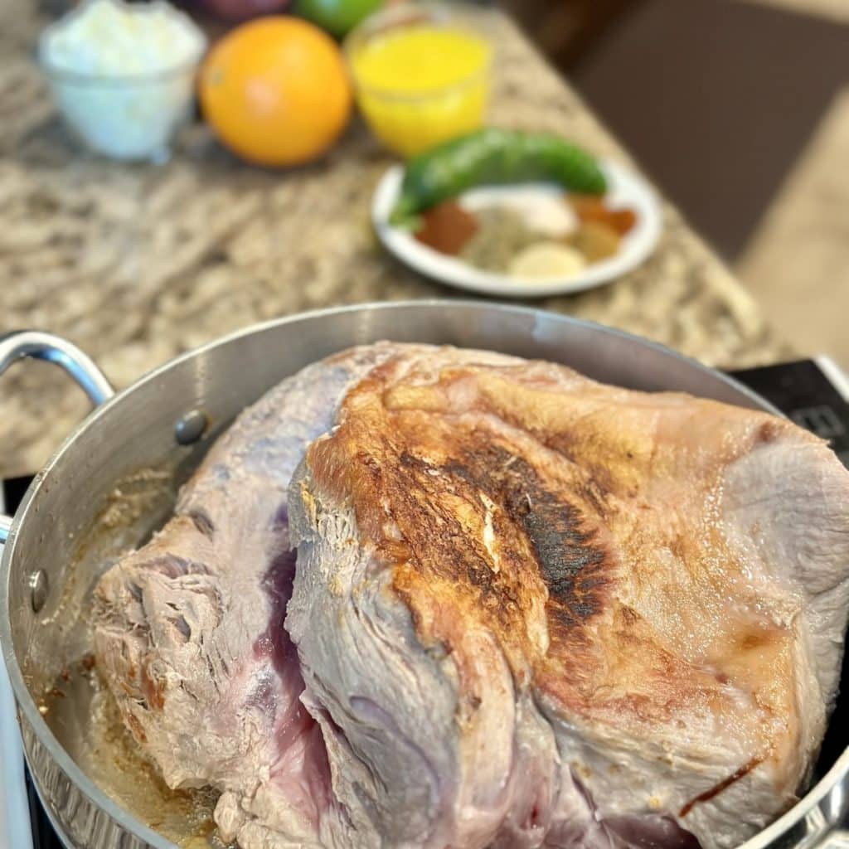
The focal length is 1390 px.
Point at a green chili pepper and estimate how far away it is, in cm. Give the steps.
Pixel: (493, 168)
Opposite edges: (401, 183), (590, 156)
Apparent size = √((590 - 401)² + (183 - 156)²) = 191 px
Physical size ≈ 10.8 cm
Distance = focal length · physical size / apparent size = 1390 · 10.8 / 191 = 78.6 cm
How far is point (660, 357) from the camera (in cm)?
56.0
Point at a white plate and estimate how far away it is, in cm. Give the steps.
Pixel: (511, 285)
Opposite edges: (385, 244), (660, 235)
Apparent size = √((660 - 385)² + (244 - 235)²) = 275 px
Physical size ≈ 14.8 cm
Distance = focal length · physical size / apparent size = 1390 · 14.8 / 275 = 74.8 cm
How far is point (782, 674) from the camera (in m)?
0.470
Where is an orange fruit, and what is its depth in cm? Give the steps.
Pixel: (276, 92)
Opposite edges: (210, 50), (341, 131)
Apparent size = √((341 - 210)² + (131 - 50)²) = 154 px
Physical size ≈ 8.7 cm
Distance = focal length · physical size / apparent size = 1390 · 8.7 / 154 = 78.5 cm
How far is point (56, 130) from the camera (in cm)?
85.3
